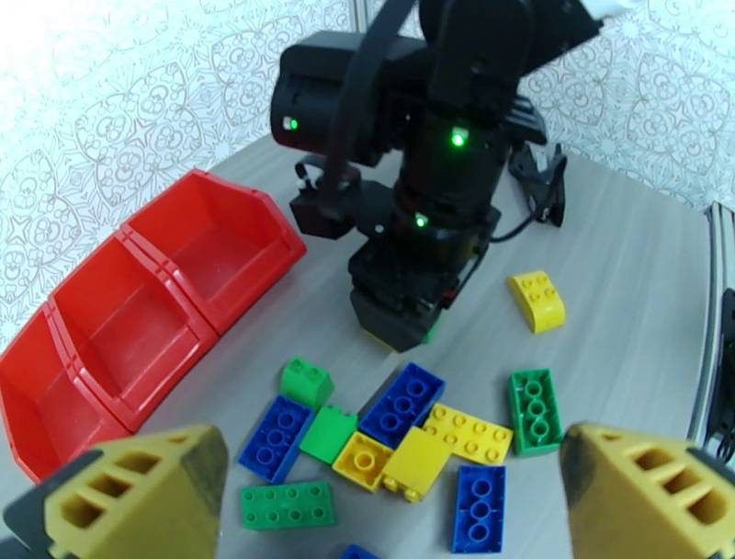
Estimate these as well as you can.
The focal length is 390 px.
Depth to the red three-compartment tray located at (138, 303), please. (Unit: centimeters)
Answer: Maybe 36.3 cm.
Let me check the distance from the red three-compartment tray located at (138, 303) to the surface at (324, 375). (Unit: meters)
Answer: About 0.253 m apart.
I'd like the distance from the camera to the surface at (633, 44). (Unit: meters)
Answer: It's 0.397 m away.
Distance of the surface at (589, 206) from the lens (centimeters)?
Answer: 42.8 cm or so.
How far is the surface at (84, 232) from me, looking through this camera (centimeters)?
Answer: It's roughly 43.1 cm from the lens.
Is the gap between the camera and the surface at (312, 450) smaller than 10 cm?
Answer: nope
